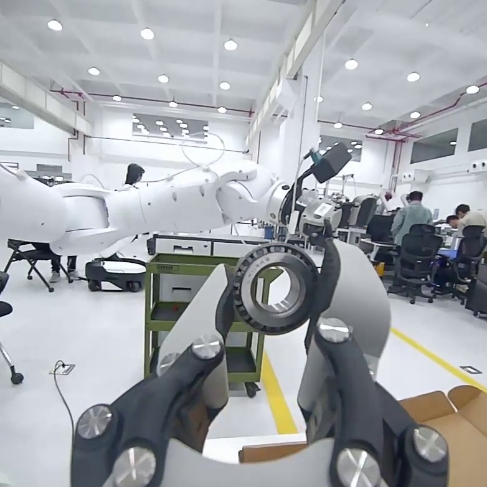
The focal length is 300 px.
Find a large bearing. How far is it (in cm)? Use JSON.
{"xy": [276, 254], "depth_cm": 12.2}
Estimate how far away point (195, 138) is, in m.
6.542
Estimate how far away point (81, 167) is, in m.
6.355
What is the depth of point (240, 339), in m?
1.954
